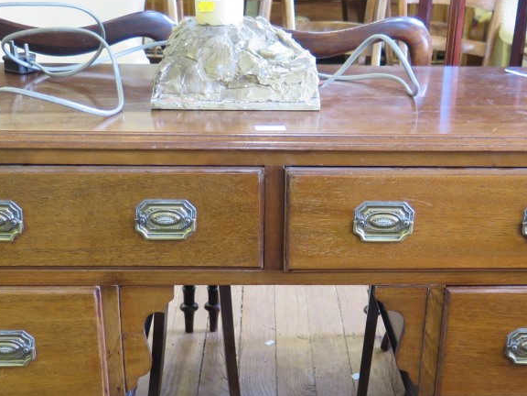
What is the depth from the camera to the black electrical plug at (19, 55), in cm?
118.8
